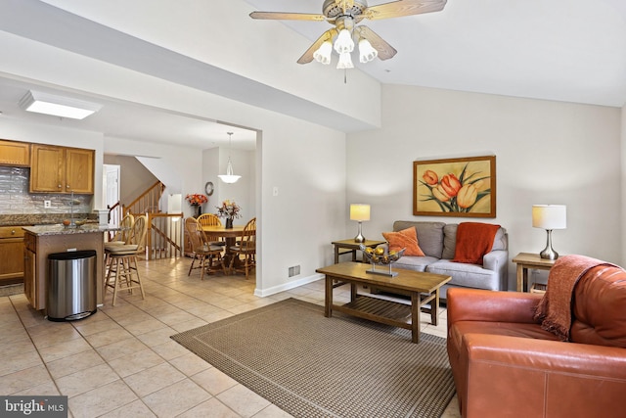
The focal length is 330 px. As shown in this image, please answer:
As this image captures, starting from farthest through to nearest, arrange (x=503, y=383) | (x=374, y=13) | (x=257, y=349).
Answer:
(x=257, y=349) → (x=374, y=13) → (x=503, y=383)

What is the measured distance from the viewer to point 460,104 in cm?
448

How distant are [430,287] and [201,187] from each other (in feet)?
20.4

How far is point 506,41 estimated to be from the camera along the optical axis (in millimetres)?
2861

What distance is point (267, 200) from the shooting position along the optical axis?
427 cm

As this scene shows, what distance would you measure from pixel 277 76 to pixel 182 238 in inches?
208

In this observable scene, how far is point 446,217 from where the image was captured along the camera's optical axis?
4645 mm

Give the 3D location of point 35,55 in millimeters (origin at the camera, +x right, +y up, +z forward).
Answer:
(-2144, 1187, 2520)

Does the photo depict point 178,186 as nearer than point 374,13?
No

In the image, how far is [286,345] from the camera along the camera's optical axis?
278 centimetres

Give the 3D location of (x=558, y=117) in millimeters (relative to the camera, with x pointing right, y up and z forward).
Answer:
(2865, 1064, 3811)

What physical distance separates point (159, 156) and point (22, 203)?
2496 mm

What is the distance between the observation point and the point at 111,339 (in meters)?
2.86

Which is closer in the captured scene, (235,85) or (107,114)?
(235,85)

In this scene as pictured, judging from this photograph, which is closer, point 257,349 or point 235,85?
point 257,349

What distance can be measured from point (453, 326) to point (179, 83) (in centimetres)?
325

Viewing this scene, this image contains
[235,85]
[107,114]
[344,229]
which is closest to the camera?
[235,85]

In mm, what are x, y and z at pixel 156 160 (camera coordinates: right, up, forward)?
(-3500, 1097, 7312)

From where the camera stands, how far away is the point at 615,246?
3529 mm

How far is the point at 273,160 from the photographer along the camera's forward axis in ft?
14.3

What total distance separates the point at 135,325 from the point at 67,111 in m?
2.74

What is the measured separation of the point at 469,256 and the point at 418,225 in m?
0.87

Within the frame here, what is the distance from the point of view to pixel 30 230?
355 centimetres
